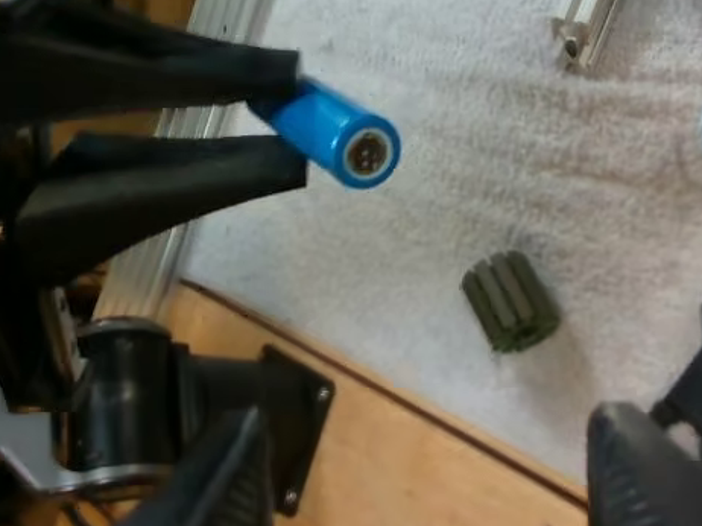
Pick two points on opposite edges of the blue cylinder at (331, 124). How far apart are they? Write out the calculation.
True size ≈ 1.7 cm
Endpoints: (307, 157), (348, 101)
Size in the image = sqrt((348 - 307)^2 + (157 - 101)^2) = 69 px
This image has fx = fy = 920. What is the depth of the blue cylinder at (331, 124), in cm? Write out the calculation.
Distance = focal length * true size / size in the image = 920 * 1.7 / 69 = 22.7 cm
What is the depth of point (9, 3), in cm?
23.8
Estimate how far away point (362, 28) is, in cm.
65.5
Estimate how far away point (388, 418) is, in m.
0.562
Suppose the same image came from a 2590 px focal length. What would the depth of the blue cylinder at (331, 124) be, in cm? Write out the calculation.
Distance = focal length * true size / size in the image = 2590 * 1.7 / 69 = 63.8 cm
